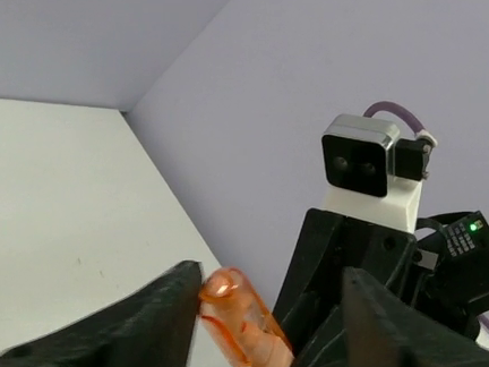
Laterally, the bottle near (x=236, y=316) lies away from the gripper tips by 0.5 in to the left.
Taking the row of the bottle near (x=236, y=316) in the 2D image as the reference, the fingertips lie above it.
